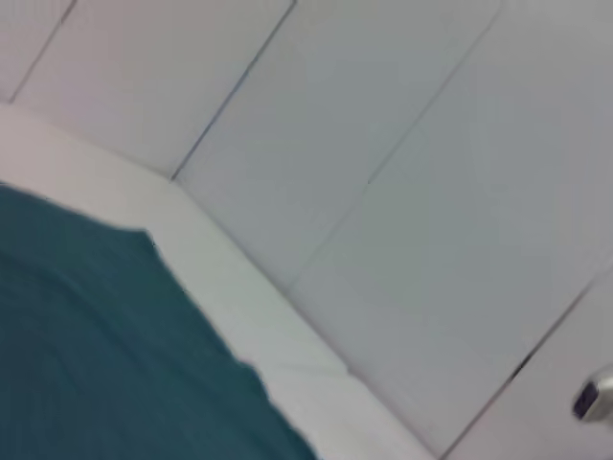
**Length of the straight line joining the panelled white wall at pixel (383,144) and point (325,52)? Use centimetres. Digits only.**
23.5

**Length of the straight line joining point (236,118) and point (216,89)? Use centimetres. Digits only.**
6.7

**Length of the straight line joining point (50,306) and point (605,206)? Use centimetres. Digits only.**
71.9

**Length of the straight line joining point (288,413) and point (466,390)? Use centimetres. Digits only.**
33.0

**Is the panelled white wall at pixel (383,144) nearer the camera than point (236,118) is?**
yes

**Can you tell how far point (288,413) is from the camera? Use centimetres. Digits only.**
64.7

